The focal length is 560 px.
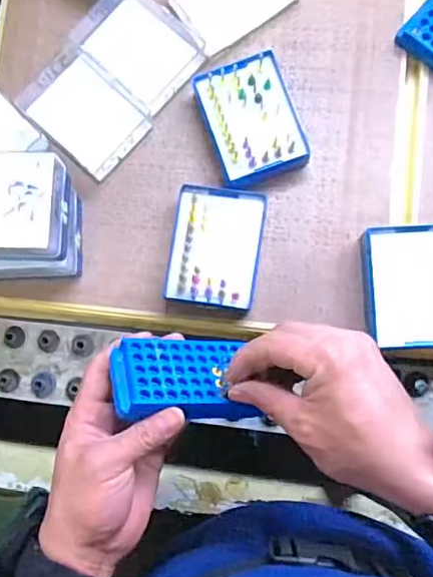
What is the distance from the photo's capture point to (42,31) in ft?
1.857

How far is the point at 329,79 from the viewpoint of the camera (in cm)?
54.6

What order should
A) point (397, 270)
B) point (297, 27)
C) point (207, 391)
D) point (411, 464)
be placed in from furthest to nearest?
point (297, 27), point (397, 270), point (207, 391), point (411, 464)

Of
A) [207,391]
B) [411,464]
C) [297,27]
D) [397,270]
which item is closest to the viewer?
[411,464]

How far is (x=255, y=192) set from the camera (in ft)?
1.674

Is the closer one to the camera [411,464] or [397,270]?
[411,464]

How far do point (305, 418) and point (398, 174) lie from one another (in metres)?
0.285

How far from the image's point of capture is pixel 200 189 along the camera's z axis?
50.8cm

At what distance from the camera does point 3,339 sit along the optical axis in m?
0.537

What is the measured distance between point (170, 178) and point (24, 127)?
147 mm

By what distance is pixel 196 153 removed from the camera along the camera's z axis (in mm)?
536

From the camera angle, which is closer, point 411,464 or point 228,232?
point 411,464

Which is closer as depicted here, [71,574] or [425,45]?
[71,574]

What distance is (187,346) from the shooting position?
42.0 centimetres

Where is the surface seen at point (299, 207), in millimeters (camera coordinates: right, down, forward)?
(76, -75, 529)

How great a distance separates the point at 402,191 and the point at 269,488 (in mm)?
319

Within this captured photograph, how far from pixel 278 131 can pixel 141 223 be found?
151 millimetres

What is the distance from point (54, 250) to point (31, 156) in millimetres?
76

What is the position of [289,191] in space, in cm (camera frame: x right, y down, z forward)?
(6.7, -9.0, 53.0)

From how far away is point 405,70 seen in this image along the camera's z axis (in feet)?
1.780

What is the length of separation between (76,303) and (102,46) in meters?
0.249

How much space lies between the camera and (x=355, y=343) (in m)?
0.346

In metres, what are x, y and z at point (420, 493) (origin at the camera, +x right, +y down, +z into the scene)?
(0.115, 0.116, 0.322)
